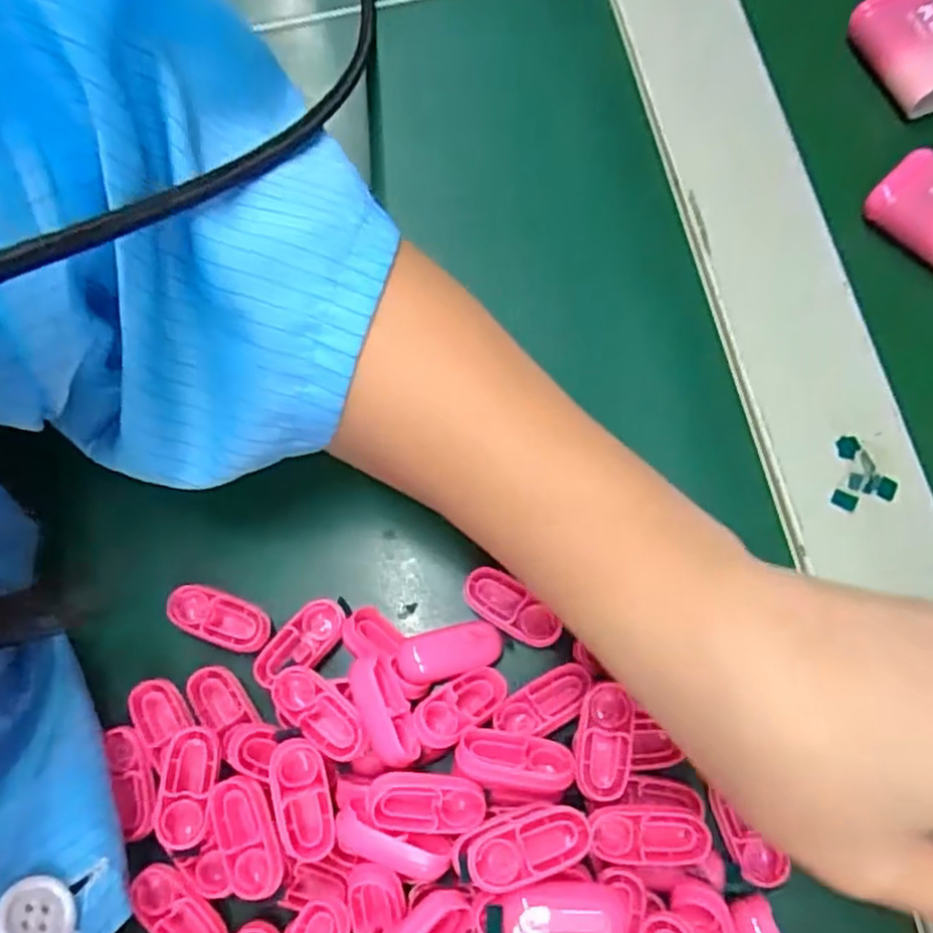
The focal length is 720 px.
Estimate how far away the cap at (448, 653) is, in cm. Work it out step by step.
Edges: (395, 666), (502, 639)
Actual size ≈ 3.4 cm
Size in the image = √((502 − 395)² + (666 − 639)²) = 110 px
Distance = focal length × actual size ÷ size in the image = 720 × 3.4 ÷ 110 = 22.3 cm
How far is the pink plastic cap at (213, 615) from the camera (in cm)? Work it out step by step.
Edges: (168, 597), (268, 640)
Actual size ≈ 3.6 cm
Size in the image = √((268 − 168)² + (640 − 597)²) = 109 px
Distance = focal length × actual size ÷ size in the image = 720 × 3.6 ÷ 109 = 23.8 cm
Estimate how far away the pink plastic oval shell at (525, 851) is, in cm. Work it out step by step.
Edges: (462, 864), (588, 823)
Actual size ≈ 3.6 cm
Size in the image = √((588 − 462)² + (864 − 823)²) = 133 px
Distance = focal length × actual size ÷ size in the image = 720 × 3.6 ÷ 133 = 19.5 cm
